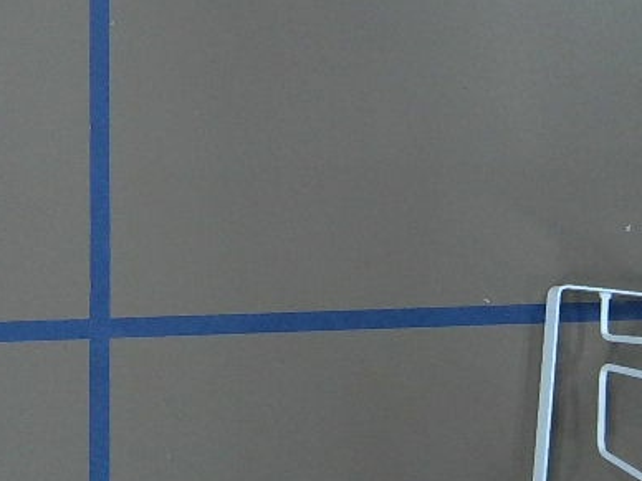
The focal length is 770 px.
the spot at (71, 258) camera depth: 39 centimetres.
the spot at (103, 100) camera depth: 40 centimetres.
the spot at (196, 286) camera depth: 39 centimetres.
the spot at (70, 316) camera depth: 39 centimetres.
the spot at (280, 316) camera depth: 40 centimetres.
the spot at (551, 247) camera depth: 41 centimetres.
